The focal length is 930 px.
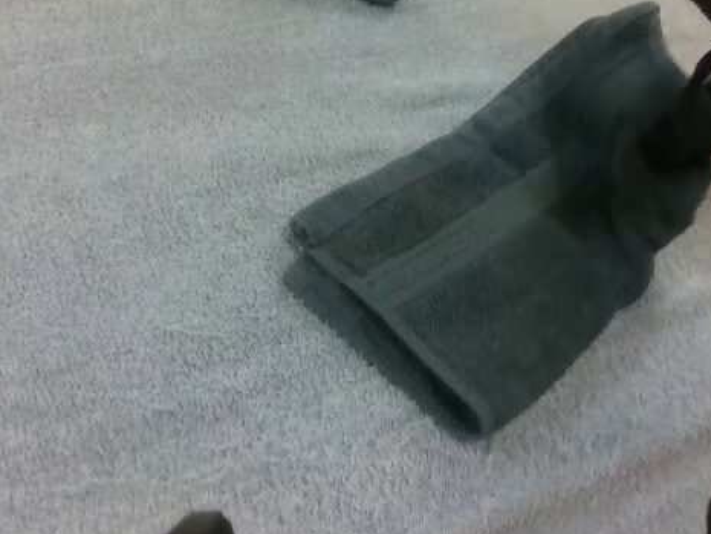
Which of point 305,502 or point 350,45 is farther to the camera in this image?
point 350,45

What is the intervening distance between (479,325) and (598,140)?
0.131 m

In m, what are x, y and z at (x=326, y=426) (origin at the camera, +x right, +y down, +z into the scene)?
(-0.010, 0.055, 0.325)

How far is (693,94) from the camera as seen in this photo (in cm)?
40.7

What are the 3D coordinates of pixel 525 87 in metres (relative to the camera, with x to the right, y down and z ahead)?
(0.084, -0.088, 0.456)

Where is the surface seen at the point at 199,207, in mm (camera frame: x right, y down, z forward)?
(-59, -23, 360)

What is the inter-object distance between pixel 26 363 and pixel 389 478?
124 mm

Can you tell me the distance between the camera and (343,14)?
0.451 meters

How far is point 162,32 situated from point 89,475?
19.6 cm

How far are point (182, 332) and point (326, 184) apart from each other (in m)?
0.094

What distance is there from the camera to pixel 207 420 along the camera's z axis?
1.028ft

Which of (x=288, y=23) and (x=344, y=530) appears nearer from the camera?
(x=344, y=530)

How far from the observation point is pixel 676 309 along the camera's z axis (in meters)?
0.416

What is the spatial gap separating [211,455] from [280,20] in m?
0.214

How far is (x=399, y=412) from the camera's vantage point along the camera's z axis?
0.337 m

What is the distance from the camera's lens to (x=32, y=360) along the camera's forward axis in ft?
1.008

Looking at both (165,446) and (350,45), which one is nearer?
(165,446)

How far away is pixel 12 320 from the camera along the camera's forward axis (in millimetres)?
313

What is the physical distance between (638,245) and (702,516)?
12.8 centimetres

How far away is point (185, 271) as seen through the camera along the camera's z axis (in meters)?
0.342

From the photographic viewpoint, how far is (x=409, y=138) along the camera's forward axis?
1.366ft
